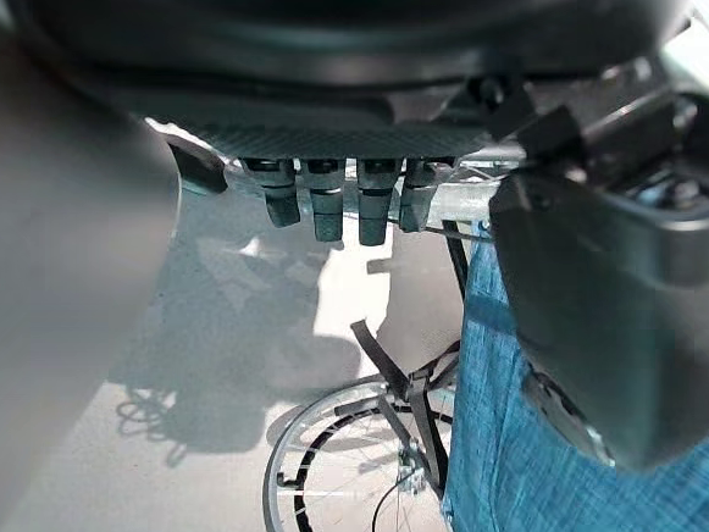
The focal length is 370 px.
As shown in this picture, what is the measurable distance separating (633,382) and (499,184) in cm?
4.0

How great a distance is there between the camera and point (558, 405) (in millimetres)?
79

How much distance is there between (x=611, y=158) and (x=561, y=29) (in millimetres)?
18

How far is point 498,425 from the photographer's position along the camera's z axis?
359 mm

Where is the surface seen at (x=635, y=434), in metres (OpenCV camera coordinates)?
(0.050, 0.030, 0.063)

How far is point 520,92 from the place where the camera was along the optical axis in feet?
0.178

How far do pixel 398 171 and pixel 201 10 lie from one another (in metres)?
0.076

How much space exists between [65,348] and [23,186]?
0.142 ft

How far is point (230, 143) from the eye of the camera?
7.4cm

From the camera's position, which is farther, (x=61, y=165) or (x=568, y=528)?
(x=568, y=528)

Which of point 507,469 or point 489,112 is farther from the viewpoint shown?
point 507,469

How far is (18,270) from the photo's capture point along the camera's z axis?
0.278ft

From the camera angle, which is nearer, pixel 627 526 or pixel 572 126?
pixel 572 126

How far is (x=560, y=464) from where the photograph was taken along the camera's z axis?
0.938 feet

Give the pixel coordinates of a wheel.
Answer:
(317, 466)

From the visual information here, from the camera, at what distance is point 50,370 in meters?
0.097

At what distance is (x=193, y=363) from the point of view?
0.665 meters

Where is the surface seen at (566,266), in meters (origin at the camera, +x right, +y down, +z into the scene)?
(0.035, 0.000, 0.060)
